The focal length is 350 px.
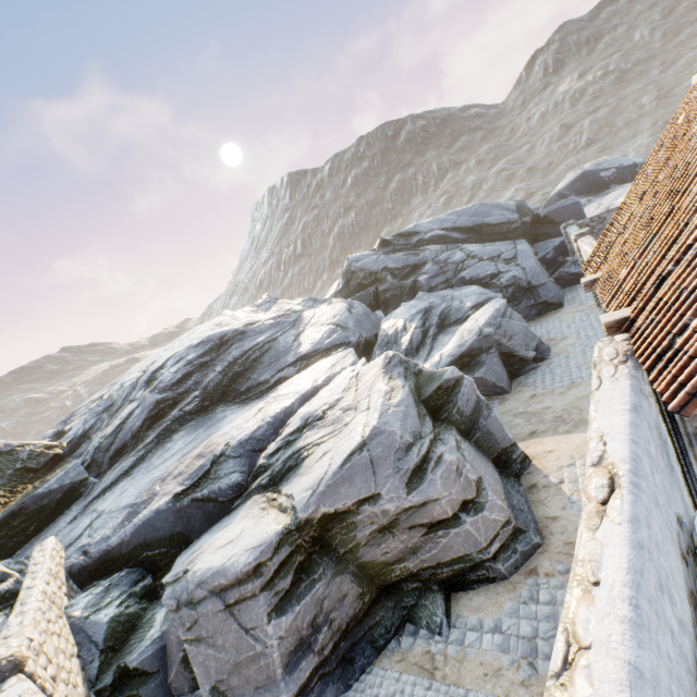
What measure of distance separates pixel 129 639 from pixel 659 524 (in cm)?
901

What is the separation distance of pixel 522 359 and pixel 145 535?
479 inches

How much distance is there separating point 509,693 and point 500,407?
7.38 metres

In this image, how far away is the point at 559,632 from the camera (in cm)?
205

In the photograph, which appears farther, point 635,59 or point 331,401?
point 635,59

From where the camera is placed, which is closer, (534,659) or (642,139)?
(534,659)

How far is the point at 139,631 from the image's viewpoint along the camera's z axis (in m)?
6.99

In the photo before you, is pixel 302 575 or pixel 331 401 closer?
pixel 302 575

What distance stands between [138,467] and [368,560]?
9319 mm

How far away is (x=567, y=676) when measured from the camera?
1808 mm

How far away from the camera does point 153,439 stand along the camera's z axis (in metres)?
12.4

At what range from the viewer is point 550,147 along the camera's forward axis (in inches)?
2426

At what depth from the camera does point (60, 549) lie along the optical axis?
8.73 metres

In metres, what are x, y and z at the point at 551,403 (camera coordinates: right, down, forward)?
(5.65, 1.53, 9.69)

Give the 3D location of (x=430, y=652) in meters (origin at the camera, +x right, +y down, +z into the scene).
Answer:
(1.22, 4.51, 5.16)

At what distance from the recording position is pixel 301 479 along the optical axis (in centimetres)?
675

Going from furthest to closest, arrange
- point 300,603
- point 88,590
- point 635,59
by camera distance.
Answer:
point 635,59
point 88,590
point 300,603

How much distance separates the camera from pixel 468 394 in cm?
784

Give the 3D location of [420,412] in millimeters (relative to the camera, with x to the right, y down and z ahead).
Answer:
(1425, 1253, 6855)

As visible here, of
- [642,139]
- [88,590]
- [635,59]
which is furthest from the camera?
[635,59]

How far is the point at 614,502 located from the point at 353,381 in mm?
6160

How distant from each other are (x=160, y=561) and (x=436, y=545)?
22.5 feet

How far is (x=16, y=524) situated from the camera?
10.5 meters
